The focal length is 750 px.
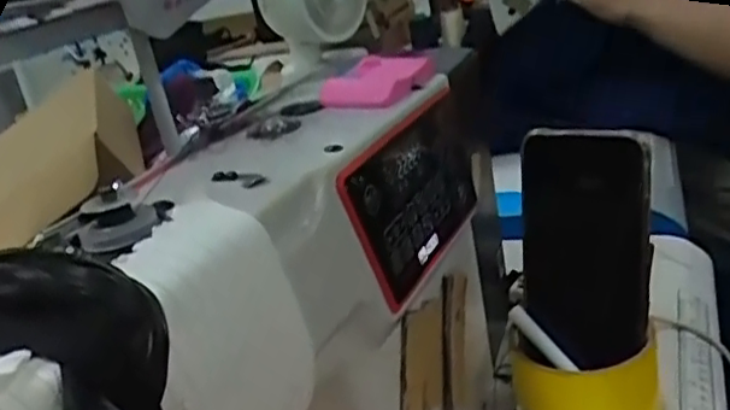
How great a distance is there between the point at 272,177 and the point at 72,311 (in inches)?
4.77

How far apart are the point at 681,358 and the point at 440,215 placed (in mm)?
217

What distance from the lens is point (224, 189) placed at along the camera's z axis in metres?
0.303

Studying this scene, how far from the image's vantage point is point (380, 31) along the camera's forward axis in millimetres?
1470

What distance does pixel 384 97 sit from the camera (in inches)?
15.22

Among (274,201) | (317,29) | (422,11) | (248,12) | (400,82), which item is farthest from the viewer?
(248,12)

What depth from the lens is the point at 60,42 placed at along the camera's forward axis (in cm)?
153.4

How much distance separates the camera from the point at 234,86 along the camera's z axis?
94.0cm

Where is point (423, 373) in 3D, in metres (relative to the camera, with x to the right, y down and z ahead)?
(0.032, 0.091, 0.407)

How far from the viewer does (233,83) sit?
94.2cm

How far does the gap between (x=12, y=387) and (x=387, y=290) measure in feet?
0.607

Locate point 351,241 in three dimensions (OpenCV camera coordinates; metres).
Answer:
(-0.006, 0.016, 0.325)

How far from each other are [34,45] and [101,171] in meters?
1.004

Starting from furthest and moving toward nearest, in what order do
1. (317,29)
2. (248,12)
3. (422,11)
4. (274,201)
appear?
1. (248,12)
2. (422,11)
3. (317,29)
4. (274,201)

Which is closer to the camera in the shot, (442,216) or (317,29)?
(442,216)

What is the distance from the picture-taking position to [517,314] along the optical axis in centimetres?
46.7

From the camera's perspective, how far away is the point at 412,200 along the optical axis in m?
0.374

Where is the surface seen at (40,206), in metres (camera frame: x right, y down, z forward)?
(-0.296, 0.002, 0.681)

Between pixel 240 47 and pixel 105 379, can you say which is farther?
pixel 240 47

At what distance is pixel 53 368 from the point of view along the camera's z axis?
0.196 meters

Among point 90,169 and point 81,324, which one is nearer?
point 81,324

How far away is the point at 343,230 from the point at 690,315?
13.60 inches

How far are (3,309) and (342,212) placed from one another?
146mm
